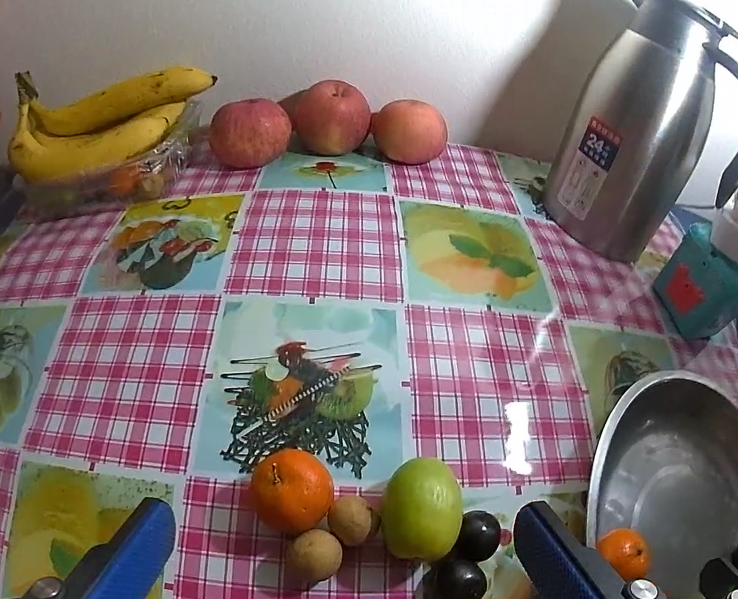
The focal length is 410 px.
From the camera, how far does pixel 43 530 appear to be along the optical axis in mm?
148

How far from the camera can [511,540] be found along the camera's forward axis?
18.1 centimetres

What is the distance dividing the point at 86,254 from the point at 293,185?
7.50 inches

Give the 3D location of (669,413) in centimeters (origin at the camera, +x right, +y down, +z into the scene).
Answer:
(22.2, 6.9, 23.1)

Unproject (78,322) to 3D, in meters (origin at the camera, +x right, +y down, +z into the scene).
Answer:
(-0.208, 0.007, 0.241)

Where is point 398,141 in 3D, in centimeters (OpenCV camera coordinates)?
(2.9, -15.4, 37.5)

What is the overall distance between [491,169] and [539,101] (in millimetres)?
111

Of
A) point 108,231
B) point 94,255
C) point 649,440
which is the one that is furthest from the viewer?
point 108,231

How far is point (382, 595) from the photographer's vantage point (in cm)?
15.8

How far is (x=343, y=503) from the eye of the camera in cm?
16.8

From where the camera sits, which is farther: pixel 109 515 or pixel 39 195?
pixel 39 195

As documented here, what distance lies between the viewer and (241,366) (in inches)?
9.19

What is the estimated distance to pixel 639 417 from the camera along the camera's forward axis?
0.222 meters

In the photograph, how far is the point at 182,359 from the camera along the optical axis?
0.232 meters

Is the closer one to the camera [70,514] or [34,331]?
[70,514]

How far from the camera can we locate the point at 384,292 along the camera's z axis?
0.281 meters

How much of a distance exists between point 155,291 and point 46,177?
184 millimetres

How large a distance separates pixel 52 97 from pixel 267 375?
1.485ft

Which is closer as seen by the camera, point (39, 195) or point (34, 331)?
point (34, 331)

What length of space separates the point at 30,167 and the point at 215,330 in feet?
0.862

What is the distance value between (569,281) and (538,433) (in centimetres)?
14.7

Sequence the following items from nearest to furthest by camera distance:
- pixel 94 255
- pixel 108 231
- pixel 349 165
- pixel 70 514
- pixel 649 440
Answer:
pixel 70 514
pixel 649 440
pixel 94 255
pixel 108 231
pixel 349 165

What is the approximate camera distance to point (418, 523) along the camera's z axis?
0.154 meters
